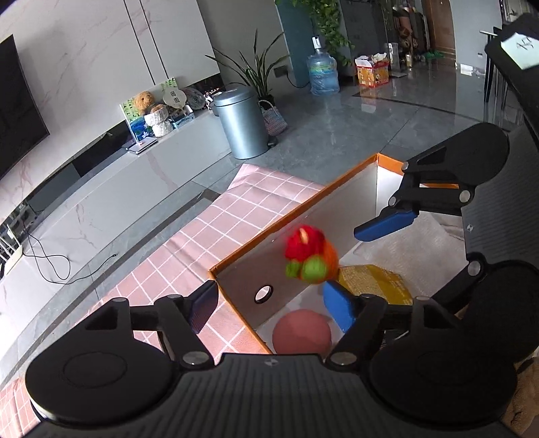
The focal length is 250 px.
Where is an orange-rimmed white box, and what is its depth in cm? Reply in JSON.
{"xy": [296, 216], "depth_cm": 19.6}
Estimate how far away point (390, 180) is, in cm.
24.1
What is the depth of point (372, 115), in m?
1.508
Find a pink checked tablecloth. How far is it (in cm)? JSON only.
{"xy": [208, 236], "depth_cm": 36.7}
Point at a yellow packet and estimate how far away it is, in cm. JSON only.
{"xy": [374, 280], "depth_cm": 19.2}
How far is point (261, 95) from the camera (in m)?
1.594
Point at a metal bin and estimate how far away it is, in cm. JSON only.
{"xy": [242, 121], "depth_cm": 127.9}
